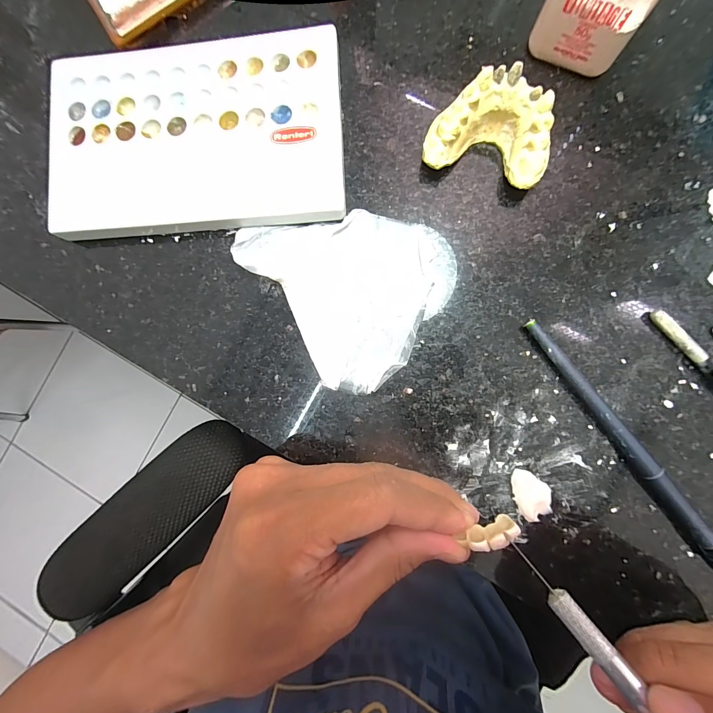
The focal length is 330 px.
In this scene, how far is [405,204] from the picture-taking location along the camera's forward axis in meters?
0.17

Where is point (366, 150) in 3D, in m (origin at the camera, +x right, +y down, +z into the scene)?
(0.005, -0.106, 0.169)

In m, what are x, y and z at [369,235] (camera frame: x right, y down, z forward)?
(0.007, -0.061, 0.167)

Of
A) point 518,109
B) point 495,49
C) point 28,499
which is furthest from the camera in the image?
point 28,499

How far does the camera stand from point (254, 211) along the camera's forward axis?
168mm

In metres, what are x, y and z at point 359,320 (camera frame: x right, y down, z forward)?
(0.001, -0.018, 0.166)

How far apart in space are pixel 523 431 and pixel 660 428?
2.39 inches

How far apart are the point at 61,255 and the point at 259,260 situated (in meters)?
0.11

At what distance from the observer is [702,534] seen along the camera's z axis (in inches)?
5.54

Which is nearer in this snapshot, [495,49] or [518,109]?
[518,109]

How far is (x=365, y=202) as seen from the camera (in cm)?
16.8

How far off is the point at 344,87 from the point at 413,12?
5.2 cm

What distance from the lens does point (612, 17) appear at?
0.13 m

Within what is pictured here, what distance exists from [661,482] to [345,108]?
0.23m

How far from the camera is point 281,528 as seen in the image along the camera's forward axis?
0.11 metres

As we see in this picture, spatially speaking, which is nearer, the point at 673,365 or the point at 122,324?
the point at 673,365

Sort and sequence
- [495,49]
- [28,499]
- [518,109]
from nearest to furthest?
[518,109] → [495,49] → [28,499]

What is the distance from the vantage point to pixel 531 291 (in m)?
0.16

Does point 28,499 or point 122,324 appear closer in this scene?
point 122,324

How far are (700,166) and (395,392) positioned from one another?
7.04 inches

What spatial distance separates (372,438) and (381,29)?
21.2 cm

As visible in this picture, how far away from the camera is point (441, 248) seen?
0.538 feet

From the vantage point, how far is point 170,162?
0.551ft
